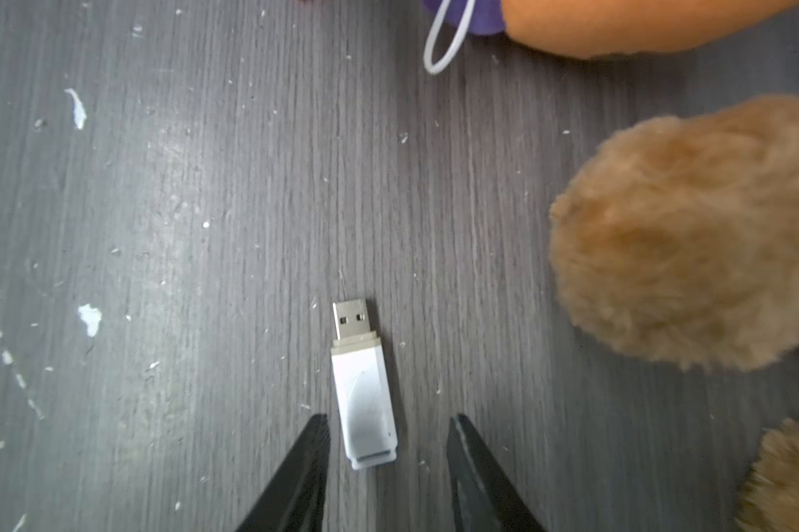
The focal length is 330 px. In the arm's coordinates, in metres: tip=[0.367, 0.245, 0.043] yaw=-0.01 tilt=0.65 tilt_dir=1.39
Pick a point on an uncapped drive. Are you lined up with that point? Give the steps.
Uncapped drive: pixel (357, 383)
Going straight down, the gripper lands at: (390, 409)
Error right in the image ≈ -0.011 m
Error up in the image ≈ 0.009 m
Image right, in the arm's axes = (cos(yaw), sin(yaw)) = (cos(-0.01), sin(-0.01)) = (1.000, -0.010)
Image up, in the arm's axes = (-sin(yaw), cos(yaw)) = (0.010, 1.000)
Move = error right · image right + error up · image up = -0.011 · (1.000, -0.010) + 0.009 · (0.010, 1.000) = (-0.011, 0.009) m
Target = tip + move = (0.367, 0.245) + (-0.011, 0.009) = (0.356, 0.254) m
Distance to move = √((-0.011)² + 0.009²) = 0.014 m
Lined up (within 0.02 m)? 0.014 < 0.02, so yes
